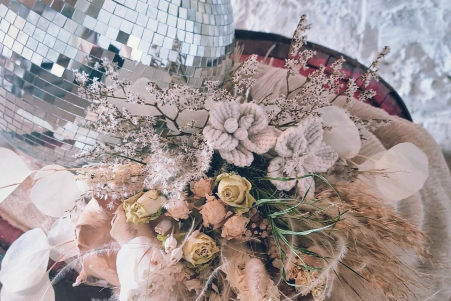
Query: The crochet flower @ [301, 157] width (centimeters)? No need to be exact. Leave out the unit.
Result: 8
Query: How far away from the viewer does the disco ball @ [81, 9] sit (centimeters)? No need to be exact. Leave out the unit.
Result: 69
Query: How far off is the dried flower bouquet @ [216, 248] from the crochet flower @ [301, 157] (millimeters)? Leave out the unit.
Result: 118
